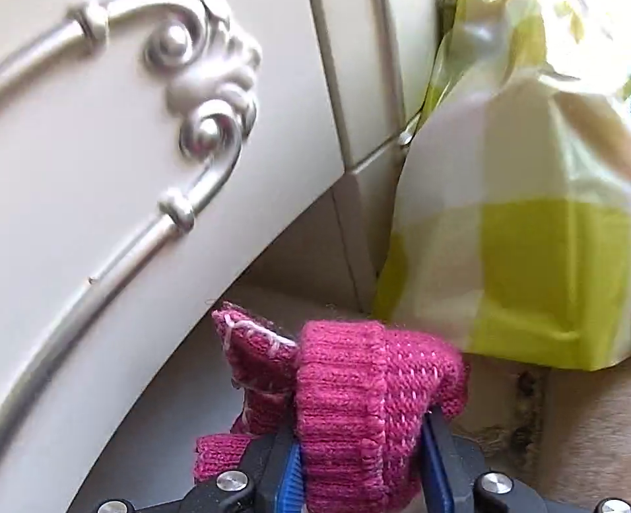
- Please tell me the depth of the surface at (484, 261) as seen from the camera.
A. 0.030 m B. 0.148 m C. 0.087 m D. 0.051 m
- B
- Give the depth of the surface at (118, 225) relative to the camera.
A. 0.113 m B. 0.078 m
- A
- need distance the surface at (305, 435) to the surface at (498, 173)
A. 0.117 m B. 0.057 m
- A
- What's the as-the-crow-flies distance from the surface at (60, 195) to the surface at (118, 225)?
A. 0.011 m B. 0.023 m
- B
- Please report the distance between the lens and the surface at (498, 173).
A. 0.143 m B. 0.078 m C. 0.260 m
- A
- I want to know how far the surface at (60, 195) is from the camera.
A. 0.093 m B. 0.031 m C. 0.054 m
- A
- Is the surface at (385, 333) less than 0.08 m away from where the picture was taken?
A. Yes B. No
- B
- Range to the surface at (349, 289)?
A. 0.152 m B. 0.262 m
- B
